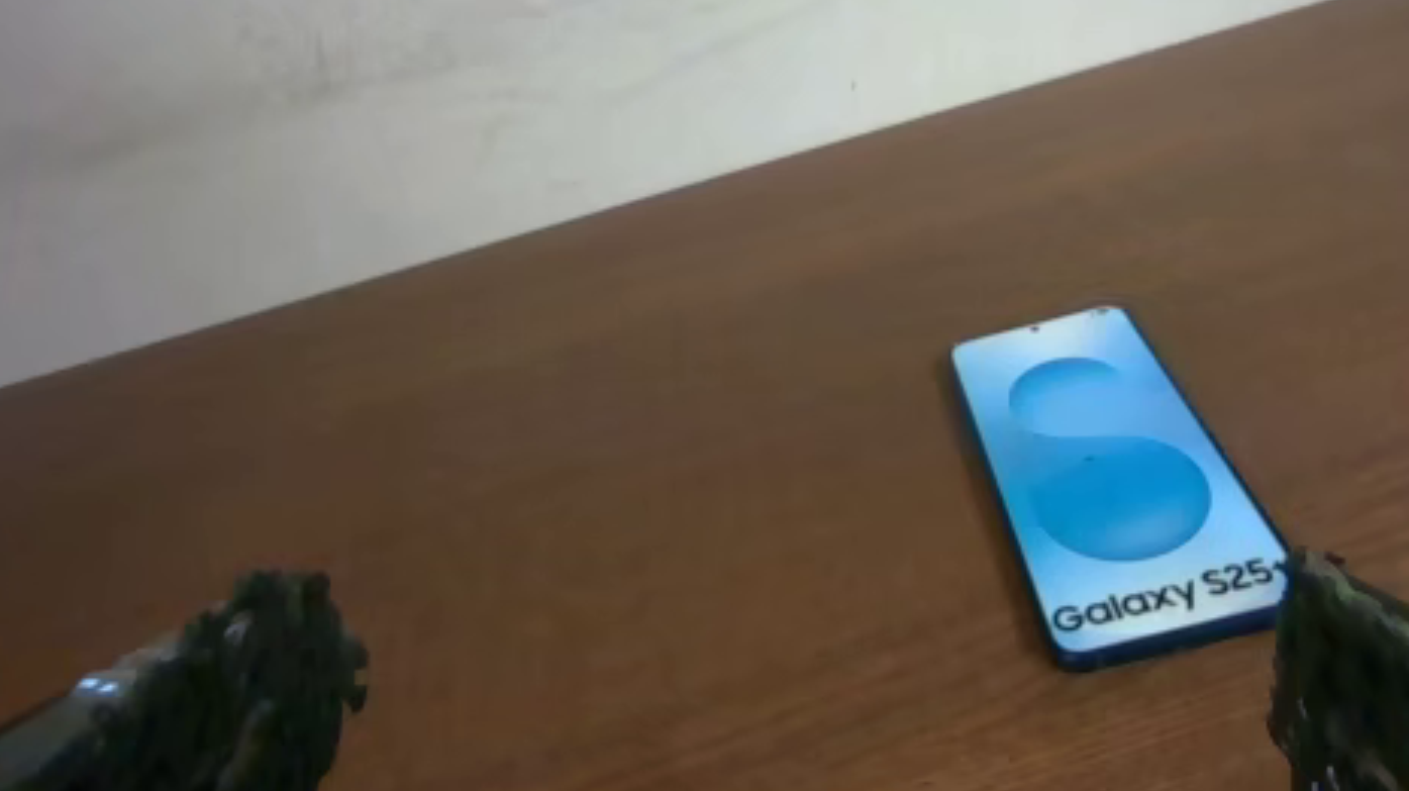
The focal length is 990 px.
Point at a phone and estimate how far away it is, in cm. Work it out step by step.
Pixel: (1149, 540)
Endpoints: (1009, 521), (1219, 449)
Apparent size = √((1219 − 1009)² + (521 − 449)²) = 222 px
Real size ≈ 7.4 cm
Distance = focal length × real size / apparent size = 990 × 7.4 / 222 = 33.0 cm
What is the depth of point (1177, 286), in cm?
42.4
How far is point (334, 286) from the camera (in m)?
0.621
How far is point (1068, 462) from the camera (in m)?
0.339
